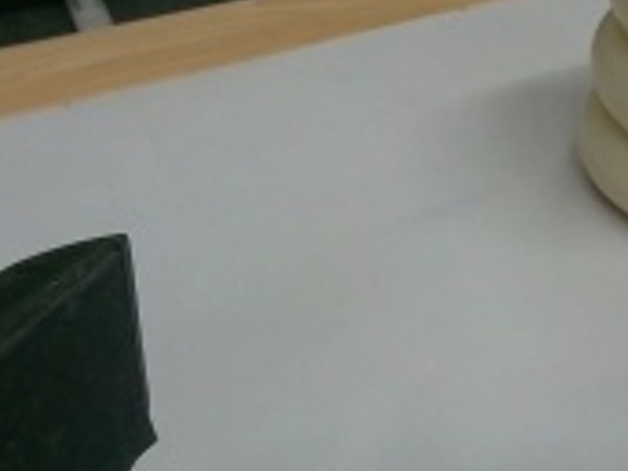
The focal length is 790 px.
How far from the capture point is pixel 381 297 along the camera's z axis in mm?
265

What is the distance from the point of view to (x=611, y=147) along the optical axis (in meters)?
0.277

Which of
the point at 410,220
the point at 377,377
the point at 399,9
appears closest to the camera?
the point at 377,377

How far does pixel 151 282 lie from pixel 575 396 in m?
0.143

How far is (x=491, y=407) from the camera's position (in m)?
0.230

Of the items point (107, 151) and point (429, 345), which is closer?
point (429, 345)

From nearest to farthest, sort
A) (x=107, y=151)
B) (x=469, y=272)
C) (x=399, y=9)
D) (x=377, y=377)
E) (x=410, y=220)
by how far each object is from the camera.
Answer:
1. (x=377, y=377)
2. (x=469, y=272)
3. (x=410, y=220)
4. (x=107, y=151)
5. (x=399, y=9)

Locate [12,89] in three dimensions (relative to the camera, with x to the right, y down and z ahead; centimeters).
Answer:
(-14.1, -7.0, 40.9)

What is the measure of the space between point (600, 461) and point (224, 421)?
108 millimetres

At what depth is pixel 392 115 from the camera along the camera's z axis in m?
0.343

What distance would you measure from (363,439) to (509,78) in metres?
0.204

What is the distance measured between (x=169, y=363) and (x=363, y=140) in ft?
0.423

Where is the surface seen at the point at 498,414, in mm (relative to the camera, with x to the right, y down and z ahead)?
(54, 53, 227)

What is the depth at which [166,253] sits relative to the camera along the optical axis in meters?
0.287

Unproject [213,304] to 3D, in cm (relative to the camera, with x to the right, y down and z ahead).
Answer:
(-3.1, 2.3, 26.7)

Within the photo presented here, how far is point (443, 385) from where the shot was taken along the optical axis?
0.776 feet

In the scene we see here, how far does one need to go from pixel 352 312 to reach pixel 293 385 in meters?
0.033

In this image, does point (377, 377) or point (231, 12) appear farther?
point (231, 12)

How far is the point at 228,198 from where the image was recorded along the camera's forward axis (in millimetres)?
307

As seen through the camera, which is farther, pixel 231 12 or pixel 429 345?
pixel 231 12

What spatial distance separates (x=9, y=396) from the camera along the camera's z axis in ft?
0.237

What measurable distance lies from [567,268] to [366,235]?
73mm

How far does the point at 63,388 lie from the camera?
0.260ft
